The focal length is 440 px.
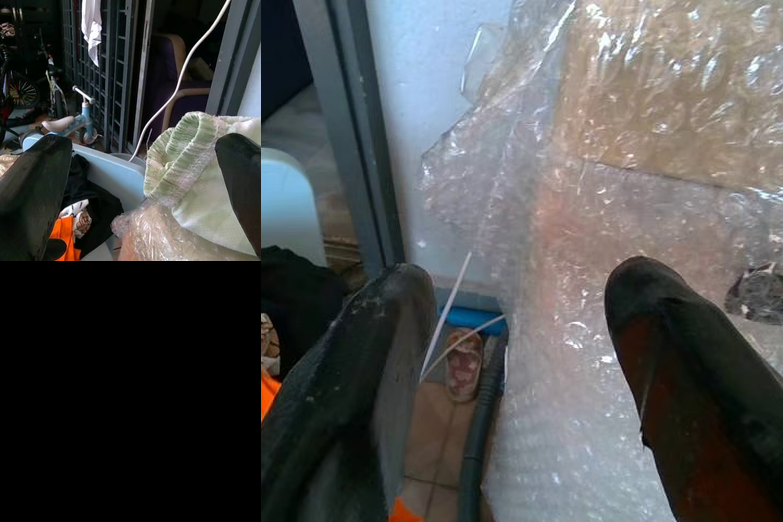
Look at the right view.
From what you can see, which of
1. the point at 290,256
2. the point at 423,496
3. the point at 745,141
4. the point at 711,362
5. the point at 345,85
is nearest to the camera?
the point at 711,362

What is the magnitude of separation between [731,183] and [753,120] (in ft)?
0.05

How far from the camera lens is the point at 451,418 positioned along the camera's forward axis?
2.863 ft

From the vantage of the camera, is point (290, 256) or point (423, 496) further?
point (423, 496)

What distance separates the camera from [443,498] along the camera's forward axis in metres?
0.79

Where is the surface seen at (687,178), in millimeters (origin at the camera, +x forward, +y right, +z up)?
(118, 43, 21)

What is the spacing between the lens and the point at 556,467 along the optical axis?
0.20 m

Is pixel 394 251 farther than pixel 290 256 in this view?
Yes

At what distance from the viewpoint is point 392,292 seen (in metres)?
0.08

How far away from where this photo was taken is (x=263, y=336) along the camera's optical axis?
25.1 centimetres

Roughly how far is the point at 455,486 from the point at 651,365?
845mm

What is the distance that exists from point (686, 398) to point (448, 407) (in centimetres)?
87.8

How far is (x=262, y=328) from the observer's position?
253 millimetres

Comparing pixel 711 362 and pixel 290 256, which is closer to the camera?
pixel 711 362

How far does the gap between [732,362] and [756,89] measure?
73 millimetres

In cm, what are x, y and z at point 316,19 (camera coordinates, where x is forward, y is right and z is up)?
(53.1, -25.5, 30.1)

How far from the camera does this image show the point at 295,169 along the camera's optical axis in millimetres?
325

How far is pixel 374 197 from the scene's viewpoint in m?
0.78

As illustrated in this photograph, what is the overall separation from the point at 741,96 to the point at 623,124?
2.8 cm

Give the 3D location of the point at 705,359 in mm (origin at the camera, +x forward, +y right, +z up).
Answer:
(67, 27, -15)

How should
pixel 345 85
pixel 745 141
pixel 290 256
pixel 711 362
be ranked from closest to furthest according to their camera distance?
pixel 711 362 < pixel 745 141 < pixel 290 256 < pixel 345 85

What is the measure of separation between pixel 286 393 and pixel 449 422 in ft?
2.85

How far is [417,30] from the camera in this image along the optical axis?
1.998 ft
